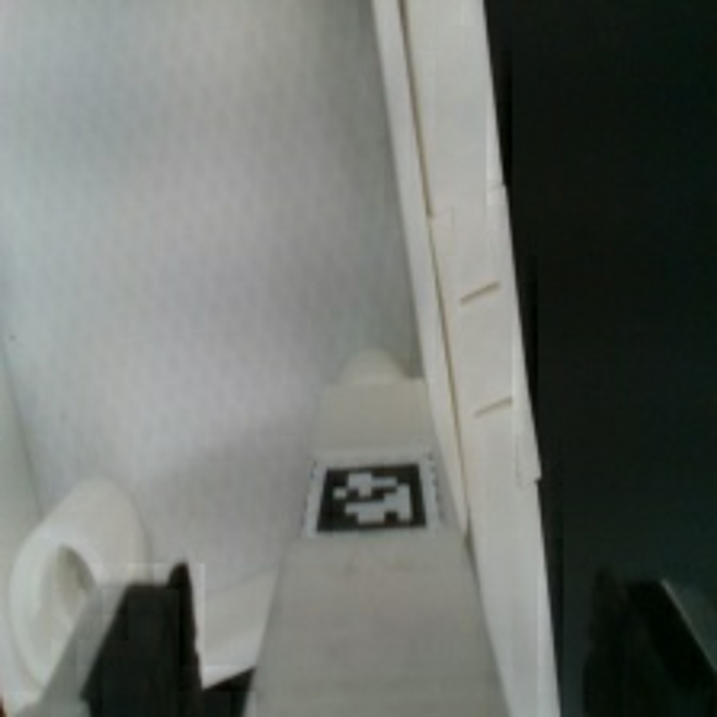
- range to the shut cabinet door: not in frame
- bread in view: no
- round socket in view: yes
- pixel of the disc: disc not visible
